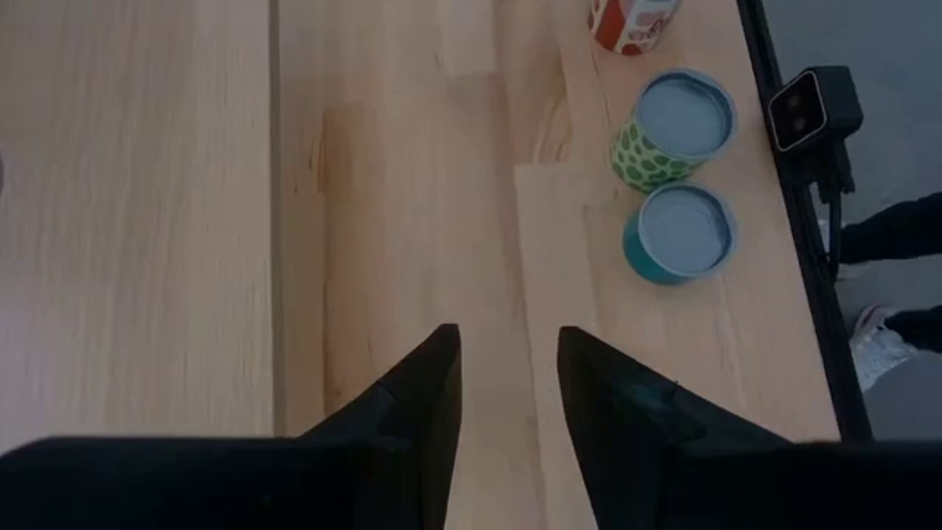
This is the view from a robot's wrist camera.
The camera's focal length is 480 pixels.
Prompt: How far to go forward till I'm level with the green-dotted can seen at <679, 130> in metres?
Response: I'd say 0.217 meters.

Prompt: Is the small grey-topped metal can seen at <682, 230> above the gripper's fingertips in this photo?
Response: Yes.

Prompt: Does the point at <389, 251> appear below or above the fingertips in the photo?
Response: In the photo, the point at <389, 251> is above the fingertips.

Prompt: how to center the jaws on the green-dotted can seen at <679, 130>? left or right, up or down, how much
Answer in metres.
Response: Needs 0.119 meters to the right and 0.035 meters up to point at the green-dotted can seen at <679, 130>.

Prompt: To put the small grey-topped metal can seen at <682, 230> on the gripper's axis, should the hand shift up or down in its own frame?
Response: To aim directly at the small grey-topped metal can seen at <682, 230>, the end effector must shift, in its own frame, down.

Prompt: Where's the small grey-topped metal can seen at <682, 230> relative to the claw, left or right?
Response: For the small grey-topped metal can seen at <682, 230>, it's right.

